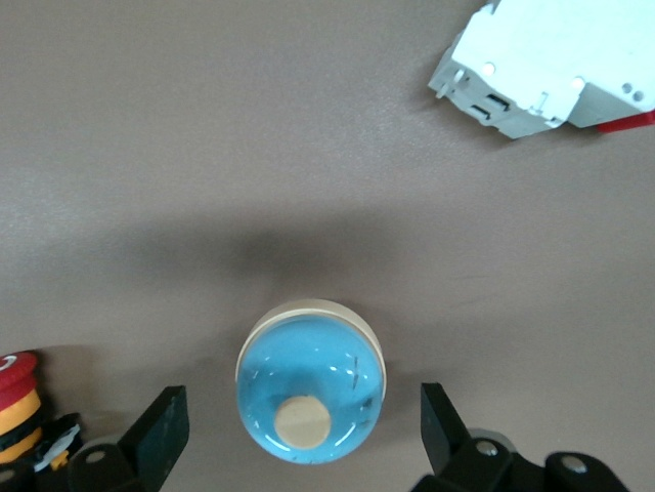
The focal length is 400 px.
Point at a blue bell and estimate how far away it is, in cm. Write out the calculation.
Pixel: (312, 381)
Edge pixels: (311, 298), (311, 463)
Apparent size = 463 - 298 = 165 px
Physical size: about 6.3 cm
Distance = focal length * physical size / apparent size = 400 * 6.3 / 165 = 15.3 cm
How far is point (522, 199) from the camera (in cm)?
16.4
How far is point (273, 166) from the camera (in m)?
0.163
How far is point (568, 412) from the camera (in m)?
0.177
